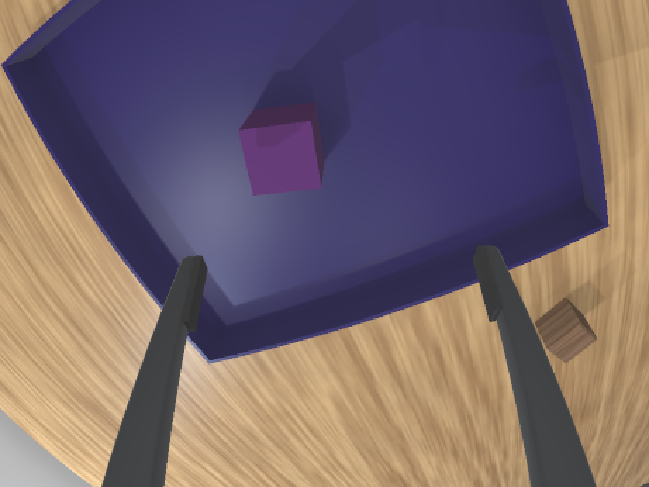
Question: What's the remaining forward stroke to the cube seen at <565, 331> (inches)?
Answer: 0.6 in

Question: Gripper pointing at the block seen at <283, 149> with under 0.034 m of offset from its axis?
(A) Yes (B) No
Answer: A

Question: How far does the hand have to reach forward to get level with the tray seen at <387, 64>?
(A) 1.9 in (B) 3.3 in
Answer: B

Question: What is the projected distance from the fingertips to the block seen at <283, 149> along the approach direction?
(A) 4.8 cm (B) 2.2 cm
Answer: A

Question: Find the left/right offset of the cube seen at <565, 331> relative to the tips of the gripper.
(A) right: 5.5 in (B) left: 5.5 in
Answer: A

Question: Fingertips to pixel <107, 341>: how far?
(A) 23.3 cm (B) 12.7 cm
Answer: A

